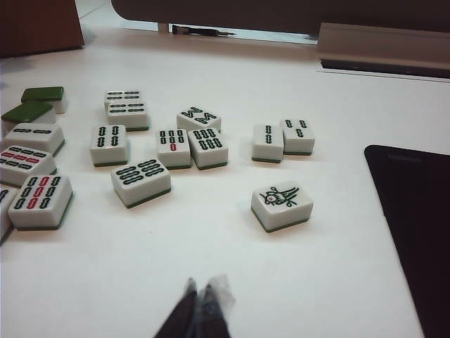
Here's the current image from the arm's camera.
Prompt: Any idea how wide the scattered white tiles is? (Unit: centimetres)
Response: About 4.7 centimetres, judging by the image.

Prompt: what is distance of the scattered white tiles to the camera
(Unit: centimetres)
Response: About 27.4 centimetres.

